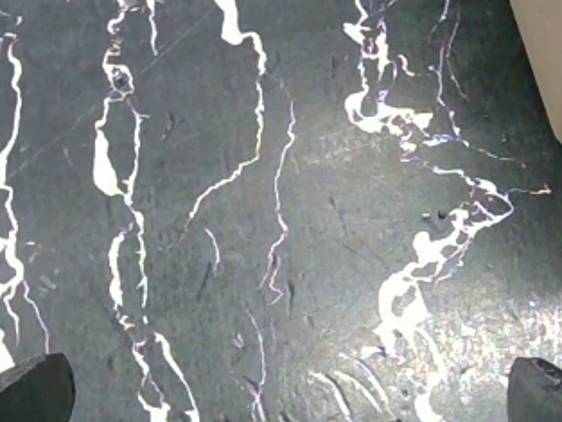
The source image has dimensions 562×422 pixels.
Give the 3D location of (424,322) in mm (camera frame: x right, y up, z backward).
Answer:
(47, -37, -252)

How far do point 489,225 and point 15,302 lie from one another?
0.176 m

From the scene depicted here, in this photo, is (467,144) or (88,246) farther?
(88,246)

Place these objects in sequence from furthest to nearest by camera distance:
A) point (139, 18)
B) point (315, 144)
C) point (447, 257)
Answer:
point (139, 18) > point (315, 144) > point (447, 257)

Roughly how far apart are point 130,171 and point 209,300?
0.198ft

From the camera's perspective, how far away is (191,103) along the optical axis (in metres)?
0.299

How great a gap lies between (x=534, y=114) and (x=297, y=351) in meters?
0.113

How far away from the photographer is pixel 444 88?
27.3cm

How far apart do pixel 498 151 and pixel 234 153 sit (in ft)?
0.308

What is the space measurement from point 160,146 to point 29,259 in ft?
0.215

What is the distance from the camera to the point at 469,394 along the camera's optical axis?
9.49 inches

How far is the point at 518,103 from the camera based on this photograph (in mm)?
264

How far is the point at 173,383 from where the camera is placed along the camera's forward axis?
0.269m

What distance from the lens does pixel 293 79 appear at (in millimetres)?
290

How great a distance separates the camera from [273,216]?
0.277 meters

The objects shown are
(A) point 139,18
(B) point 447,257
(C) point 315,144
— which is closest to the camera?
(B) point 447,257

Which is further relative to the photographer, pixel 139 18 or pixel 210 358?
pixel 139 18

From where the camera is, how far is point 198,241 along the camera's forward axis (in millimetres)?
282

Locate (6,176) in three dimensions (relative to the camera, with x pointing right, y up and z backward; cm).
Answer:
(-10.7, 1.3, -31.2)

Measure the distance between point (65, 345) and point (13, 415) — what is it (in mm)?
167

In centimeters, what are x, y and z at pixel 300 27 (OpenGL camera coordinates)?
(0.8, 6.7, -29.5)

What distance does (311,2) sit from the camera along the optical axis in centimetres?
29.7
